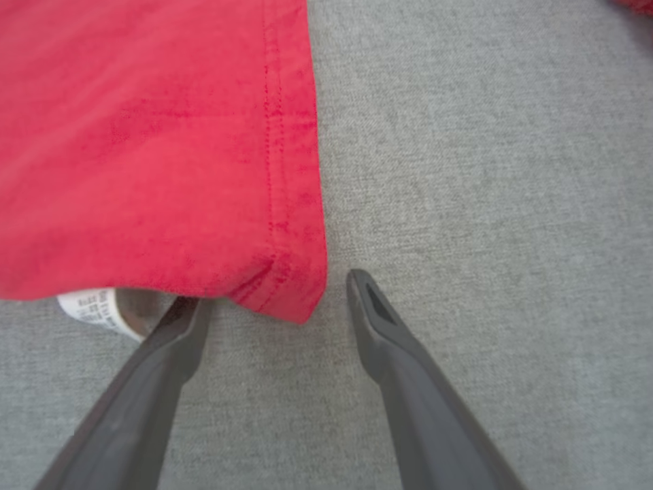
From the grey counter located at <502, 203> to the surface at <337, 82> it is 7.0 centimeters.
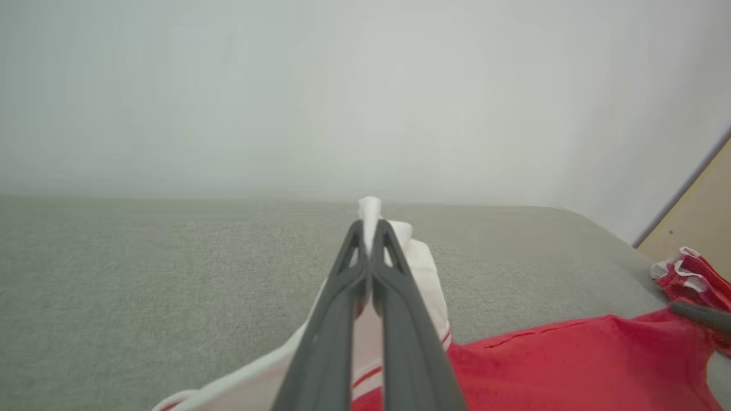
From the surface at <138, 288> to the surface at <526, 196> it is 78.3 centimeters.
